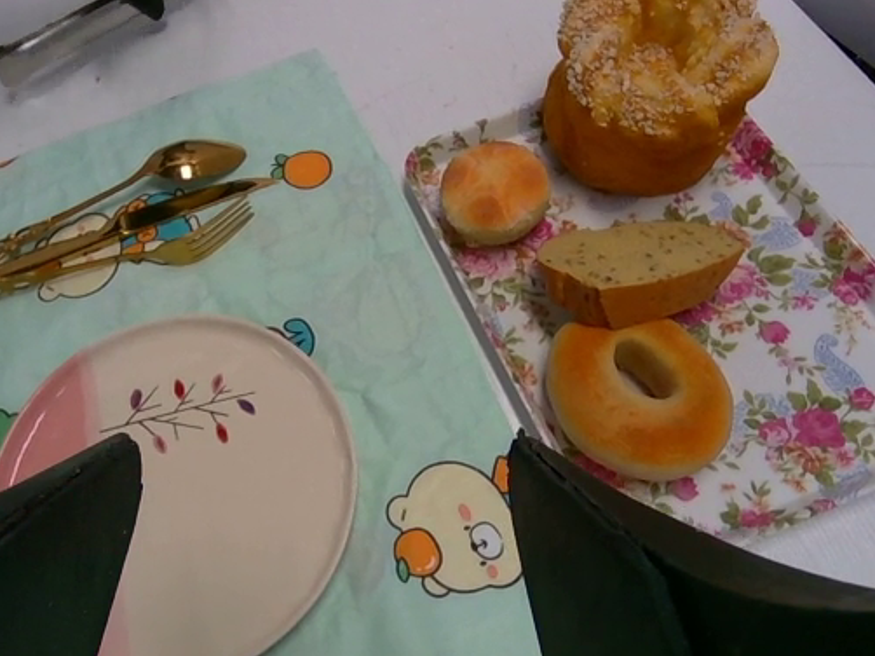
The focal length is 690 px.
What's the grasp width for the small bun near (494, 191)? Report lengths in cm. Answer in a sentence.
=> The true width of the small bun near (494, 191) is 6.4 centimeters.
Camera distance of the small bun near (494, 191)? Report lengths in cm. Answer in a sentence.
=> Relative to the camera, the small bun near (494, 191) sits at a depth of 39.5 centimeters.
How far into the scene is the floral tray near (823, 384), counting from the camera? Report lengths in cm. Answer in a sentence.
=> In camera coordinates, the floral tray near (823, 384) has a depth of 36.2 centimeters.
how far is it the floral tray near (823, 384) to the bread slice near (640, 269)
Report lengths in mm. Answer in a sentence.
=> As the crow flies, the floral tray near (823, 384) to the bread slice near (640, 269) is 123 millimeters.
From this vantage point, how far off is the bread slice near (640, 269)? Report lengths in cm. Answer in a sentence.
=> In camera coordinates, the bread slice near (640, 269) has a depth of 34.5 centimeters.
